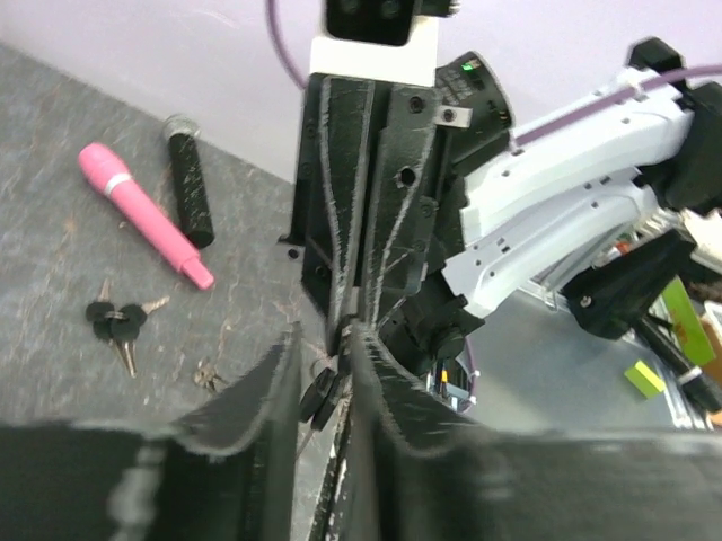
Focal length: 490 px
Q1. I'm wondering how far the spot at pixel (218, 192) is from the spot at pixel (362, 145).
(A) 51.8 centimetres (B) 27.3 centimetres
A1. A

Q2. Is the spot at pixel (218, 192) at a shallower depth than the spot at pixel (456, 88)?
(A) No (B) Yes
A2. A

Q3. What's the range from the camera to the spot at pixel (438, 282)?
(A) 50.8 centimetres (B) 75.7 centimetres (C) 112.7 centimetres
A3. A

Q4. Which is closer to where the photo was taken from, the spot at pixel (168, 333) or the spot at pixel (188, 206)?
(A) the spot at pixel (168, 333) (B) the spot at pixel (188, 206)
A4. A

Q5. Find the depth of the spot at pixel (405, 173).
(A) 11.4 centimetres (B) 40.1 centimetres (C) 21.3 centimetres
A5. C

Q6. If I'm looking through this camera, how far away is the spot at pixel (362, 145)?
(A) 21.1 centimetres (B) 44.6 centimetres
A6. A

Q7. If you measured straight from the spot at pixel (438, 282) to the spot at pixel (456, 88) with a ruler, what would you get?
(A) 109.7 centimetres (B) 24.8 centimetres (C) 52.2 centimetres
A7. B

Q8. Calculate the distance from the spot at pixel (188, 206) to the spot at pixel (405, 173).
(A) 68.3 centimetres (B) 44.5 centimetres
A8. B

